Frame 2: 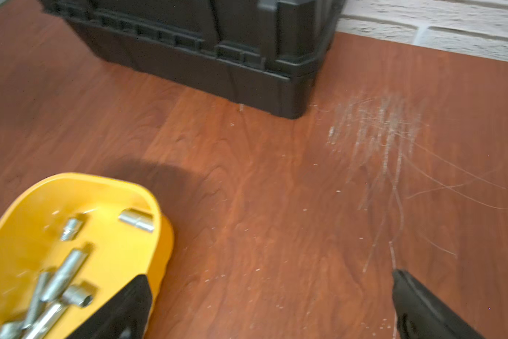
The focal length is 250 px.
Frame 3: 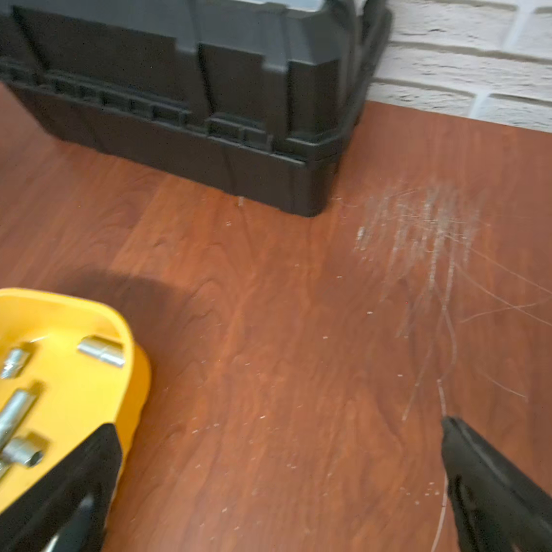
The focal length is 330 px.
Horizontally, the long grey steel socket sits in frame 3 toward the left.
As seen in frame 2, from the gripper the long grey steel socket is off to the left.
